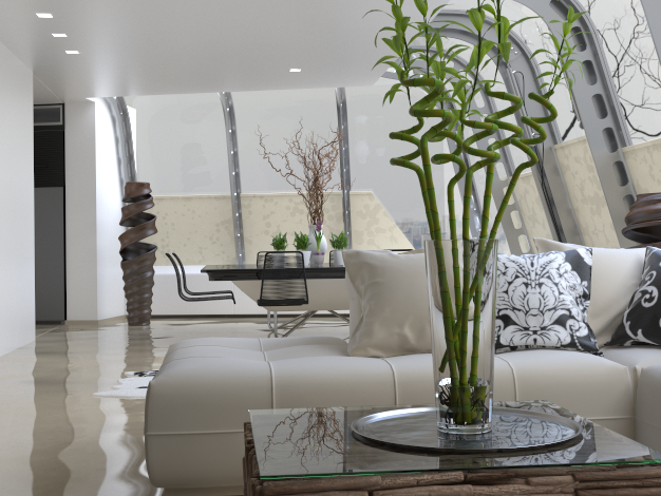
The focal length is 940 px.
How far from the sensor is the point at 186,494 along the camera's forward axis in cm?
348

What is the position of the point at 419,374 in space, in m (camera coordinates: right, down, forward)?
(0.33, 0.47, 3.53)

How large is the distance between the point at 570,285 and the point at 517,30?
5649mm

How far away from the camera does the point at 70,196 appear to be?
12.2 meters

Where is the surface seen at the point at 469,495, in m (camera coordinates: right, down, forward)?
(0.31, 0.55, 2.10)

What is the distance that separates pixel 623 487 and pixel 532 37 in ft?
24.3

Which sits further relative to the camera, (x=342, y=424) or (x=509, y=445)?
(x=342, y=424)

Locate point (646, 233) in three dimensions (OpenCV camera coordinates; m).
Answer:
(1.99, -0.09, 5.93)

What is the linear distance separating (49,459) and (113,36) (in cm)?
522

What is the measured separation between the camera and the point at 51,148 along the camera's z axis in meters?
12.2

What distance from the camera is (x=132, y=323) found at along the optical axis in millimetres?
11795

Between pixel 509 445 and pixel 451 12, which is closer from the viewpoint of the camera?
pixel 509 445

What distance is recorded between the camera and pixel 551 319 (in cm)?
389

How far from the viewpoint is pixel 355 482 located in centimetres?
209

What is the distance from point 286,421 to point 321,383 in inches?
29.9

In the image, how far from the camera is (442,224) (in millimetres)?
12934

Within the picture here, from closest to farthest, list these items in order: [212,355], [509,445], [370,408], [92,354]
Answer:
[509,445] < [370,408] < [212,355] < [92,354]

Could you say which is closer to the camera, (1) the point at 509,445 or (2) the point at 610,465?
(2) the point at 610,465

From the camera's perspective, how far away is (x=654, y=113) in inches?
287

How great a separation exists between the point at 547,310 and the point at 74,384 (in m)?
3.87

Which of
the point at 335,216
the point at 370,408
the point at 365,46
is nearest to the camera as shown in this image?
the point at 370,408

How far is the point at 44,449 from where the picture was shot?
4421 mm

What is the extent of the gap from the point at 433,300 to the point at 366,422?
43 centimetres
